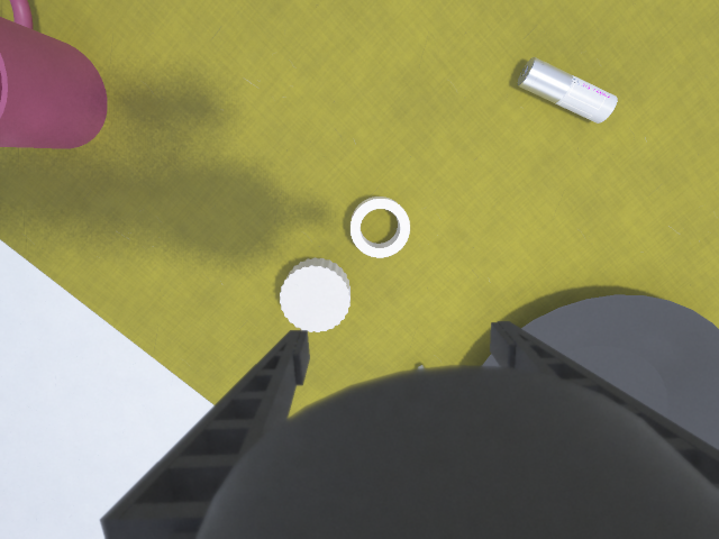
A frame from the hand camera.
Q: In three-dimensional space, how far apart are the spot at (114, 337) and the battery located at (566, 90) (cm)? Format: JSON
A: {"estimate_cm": 140.5}
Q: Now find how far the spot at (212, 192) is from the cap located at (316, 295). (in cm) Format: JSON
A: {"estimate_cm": 12.0}
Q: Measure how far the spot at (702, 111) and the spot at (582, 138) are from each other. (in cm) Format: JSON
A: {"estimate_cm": 9.5}
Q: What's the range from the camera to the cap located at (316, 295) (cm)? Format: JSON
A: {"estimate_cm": 32.4}
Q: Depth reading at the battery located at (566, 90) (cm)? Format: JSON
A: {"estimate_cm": 29.0}
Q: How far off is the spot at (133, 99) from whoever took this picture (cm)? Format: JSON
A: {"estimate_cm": 30.7}
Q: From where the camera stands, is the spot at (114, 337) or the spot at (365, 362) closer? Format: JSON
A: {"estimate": "spot at (365, 362)"}
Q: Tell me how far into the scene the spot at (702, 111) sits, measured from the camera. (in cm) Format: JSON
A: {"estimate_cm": 31.5}
